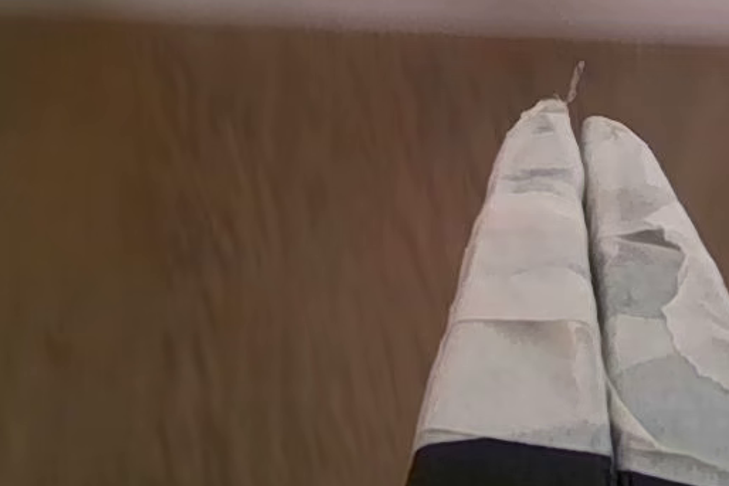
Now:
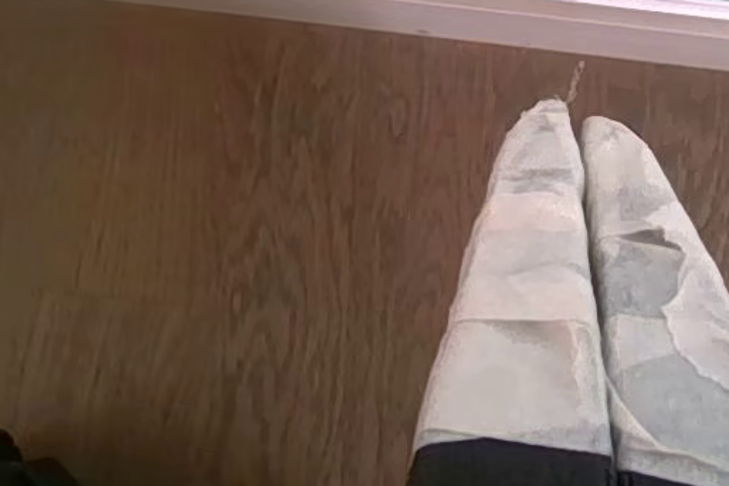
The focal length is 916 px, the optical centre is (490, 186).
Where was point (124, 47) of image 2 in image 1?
[56, 55]
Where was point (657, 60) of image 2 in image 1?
[545, 36]
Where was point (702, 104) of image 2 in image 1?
[589, 70]
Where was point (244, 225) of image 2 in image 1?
[177, 206]
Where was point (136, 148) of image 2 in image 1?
[72, 143]
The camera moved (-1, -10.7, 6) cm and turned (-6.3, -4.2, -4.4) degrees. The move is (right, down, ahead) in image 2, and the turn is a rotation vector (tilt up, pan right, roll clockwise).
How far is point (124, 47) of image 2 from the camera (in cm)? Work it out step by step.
In image 1: (56, 55)
Lens distortion: small
With the camera's turn undone = (56, 55) rotated by (6.3, 4.2, 4.4) degrees = (141, -74)
Disparity in y = -74 - 47 = -121 px
Pixels from centre = -74 - 186 = -260 px
Depth = (focal length * move down - pixels from centre * move ahead) / disparity = (916 * (-10.7) - (-260) * 6) / (-121) = (-9801.2 - (-1560)) / (-121) = -8241.2 / (-121) = 68.1 cm
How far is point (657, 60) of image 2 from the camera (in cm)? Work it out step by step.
In image 1: (545, 36)
Lens distortion: small
With the camera's turn undone = (545, 36) rotated by (6.3, 4.2, 4.4) degrees = (631, -64)
Disparity in y = -64 - 60 = -124 px
Pixels from centre = -64 - 186 = -250 px
Depth = (focal length * move down - pixels from centre * move ahead) / disparity = (916 * (-10.7) - (-250) * 6) / (-124) = (-9801.2 - (-1500)) / (-124) = -8301.2 / (-124) = 66.9 cm
